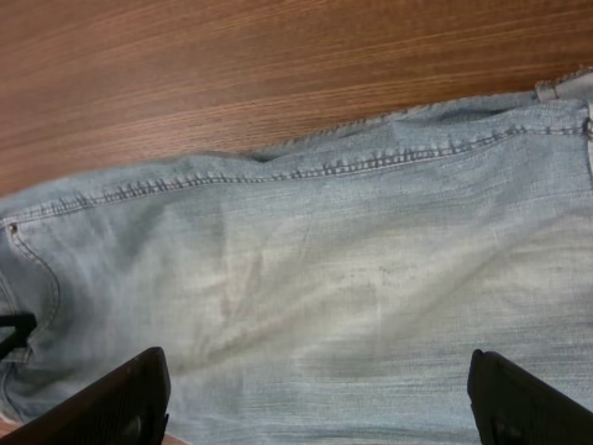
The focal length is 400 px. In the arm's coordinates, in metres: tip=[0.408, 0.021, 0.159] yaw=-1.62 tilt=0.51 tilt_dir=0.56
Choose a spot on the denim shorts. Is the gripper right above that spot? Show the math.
Denim shorts: at (452, 228)
Where the gripper would land: (410, 273)
Offset right in the picture ≈ 0.025 m
Offset up in the picture ≈ 0.029 m
Picture right, in the arm's axes = (cos(yaw), sin(yaw)) = (cos(-1.62), sin(-1.62)) = (-0.049, -0.999)
Picture up, in the arm's axes = (-sin(yaw), cos(yaw)) = (0.999, -0.049)
Move = offset right * picture right + offset up * picture up = 0.025 * (-0.049, -0.999) + 0.029 * (0.999, -0.049) = (0.028, -0.026) m
New position = tip + move = (0.408, 0.021) + (0.028, -0.026) = (0.436, -0.005) m
Distance to move = sqrt(0.028^2 + (-0.026)^2) = 0.038 m
Lined up (within 0.02 m)? 0.038 >= 0.02, so no
